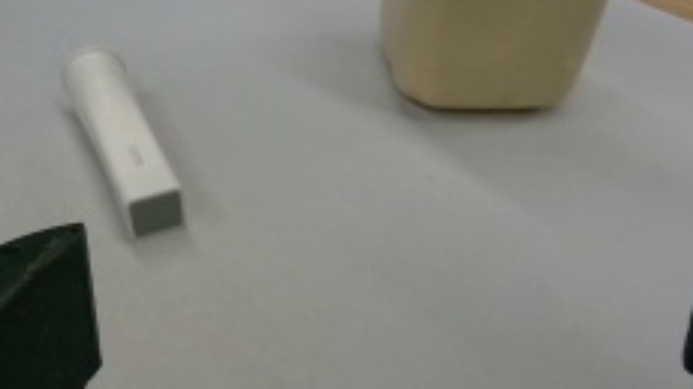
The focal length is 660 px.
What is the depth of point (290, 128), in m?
0.275
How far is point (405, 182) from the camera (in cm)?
25.4
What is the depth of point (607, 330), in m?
0.208
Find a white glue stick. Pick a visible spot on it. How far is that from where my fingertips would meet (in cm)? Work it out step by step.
Where the fingertips would meet: pixel (385, 243), depth ≈ 11.2 cm
White glue stick: pixel (137, 167), depth ≈ 22.1 cm
Ahead = object depth - fingertip depth = 22.1 - 11.2 = 10.9 cm
Right of the fingertips ≈ -7.5 cm
Down from the fingertips ≈ -1.9 cm
Straight-line distance = √(ahead² + right² + down²) = √(10.9² + (-7.5)² + (-1.9)²) = 13.4 cm
